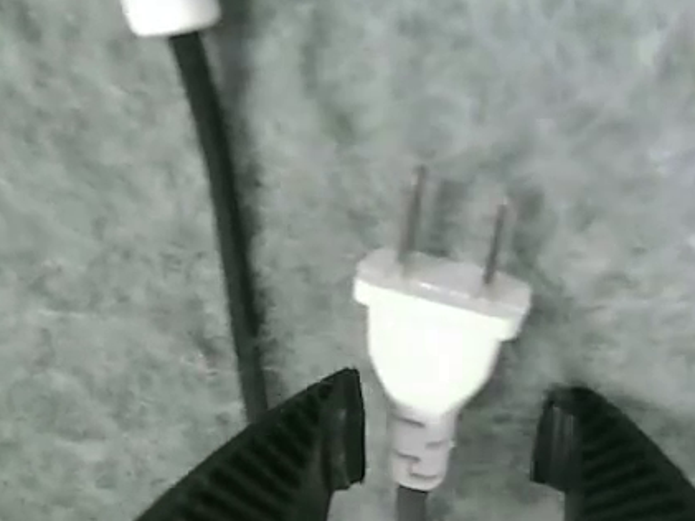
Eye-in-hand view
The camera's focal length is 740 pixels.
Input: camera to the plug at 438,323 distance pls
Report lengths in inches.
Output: 4.4
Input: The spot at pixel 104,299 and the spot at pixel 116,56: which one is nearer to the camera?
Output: spot at pixel 116,56
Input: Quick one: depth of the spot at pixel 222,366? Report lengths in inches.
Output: 5.6
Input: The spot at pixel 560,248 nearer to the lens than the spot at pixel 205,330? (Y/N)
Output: Y
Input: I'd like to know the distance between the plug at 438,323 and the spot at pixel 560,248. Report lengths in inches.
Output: 0.8
